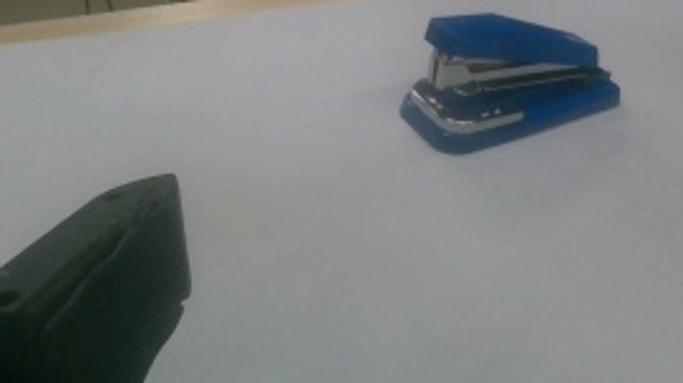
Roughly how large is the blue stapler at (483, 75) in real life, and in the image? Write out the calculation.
Real size ≈ 11.4 cm
Edges: (405, 99), (591, 43)
Apparent size = sqrt((591 - 405)^2 + (99 - 43)^2) = 194 px
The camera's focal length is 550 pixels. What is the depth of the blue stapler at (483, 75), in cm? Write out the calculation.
Depth = focal length * real size / apparent size = 550 * 11.4 / 194 = 32.3 cm
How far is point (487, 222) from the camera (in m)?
0.244
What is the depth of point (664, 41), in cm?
42.3
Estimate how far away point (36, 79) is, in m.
0.324
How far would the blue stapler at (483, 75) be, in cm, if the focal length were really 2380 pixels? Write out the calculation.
Depth = focal length * real size / apparent size = 2380 * 11.4 / 194 = 139.9 cm
